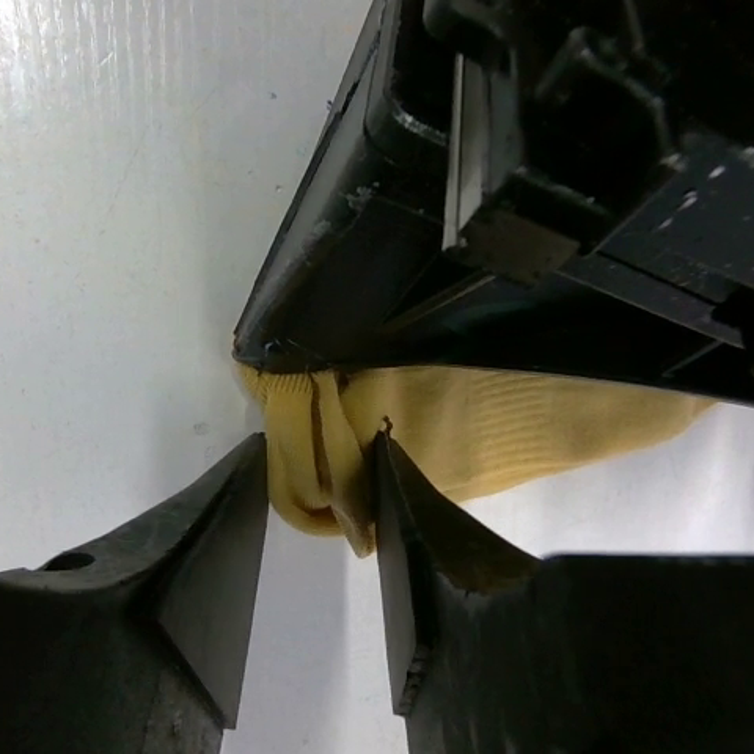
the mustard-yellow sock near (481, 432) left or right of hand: right
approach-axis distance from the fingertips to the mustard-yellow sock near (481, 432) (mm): 9
